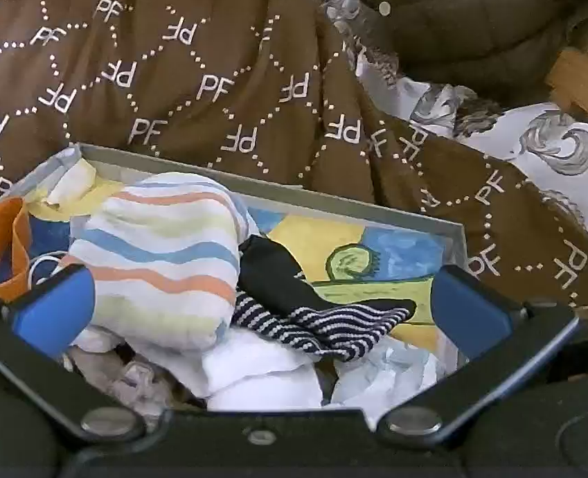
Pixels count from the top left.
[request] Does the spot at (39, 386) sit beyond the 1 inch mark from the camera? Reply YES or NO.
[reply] YES
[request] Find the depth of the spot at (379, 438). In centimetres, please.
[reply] 5.9 centimetres
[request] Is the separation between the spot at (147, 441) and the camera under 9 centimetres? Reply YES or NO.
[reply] YES
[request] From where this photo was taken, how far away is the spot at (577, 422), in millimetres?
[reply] 55 millimetres
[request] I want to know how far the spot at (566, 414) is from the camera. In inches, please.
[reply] 2.3 inches
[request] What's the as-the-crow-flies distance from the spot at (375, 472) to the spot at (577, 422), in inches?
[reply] 1.1 inches
